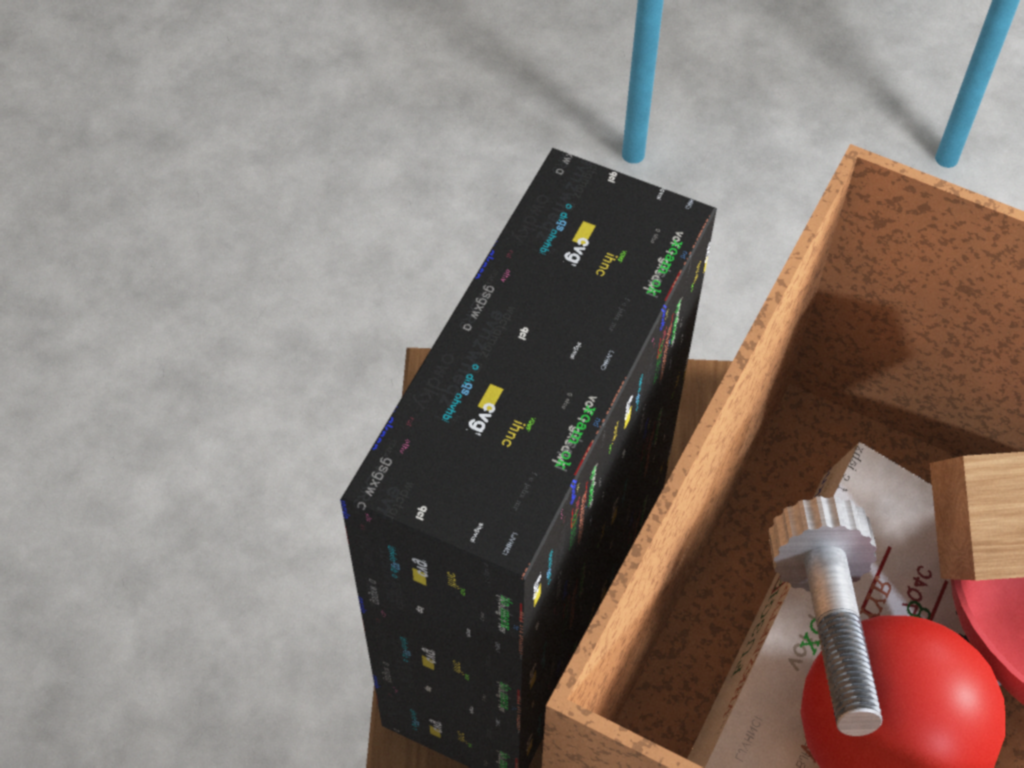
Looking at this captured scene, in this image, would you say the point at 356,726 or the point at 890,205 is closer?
the point at 890,205

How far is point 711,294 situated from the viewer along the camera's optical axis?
5.862 ft

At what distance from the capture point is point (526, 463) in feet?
1.619

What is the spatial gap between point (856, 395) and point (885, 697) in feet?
0.707

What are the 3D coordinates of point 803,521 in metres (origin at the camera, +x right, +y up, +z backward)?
(0.107, -0.051, -0.575)

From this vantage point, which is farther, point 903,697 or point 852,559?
point 852,559

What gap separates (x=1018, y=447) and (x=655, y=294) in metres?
0.256

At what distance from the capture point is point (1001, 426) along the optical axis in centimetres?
69.6

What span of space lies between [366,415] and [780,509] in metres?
1.024

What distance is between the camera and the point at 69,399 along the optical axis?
1706 mm

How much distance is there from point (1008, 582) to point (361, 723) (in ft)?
3.175

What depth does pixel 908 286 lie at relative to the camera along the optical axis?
0.653 meters

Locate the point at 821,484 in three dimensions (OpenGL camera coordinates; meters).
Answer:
(0.137, -0.044, -0.691)

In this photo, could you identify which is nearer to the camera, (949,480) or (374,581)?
(374,581)

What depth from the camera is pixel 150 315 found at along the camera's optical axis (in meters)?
1.766

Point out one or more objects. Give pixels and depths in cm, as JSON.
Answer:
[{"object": "box", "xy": [525, 459], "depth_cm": 49.4}]

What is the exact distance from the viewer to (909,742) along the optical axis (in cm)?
54.1

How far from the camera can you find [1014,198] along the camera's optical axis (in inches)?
73.39
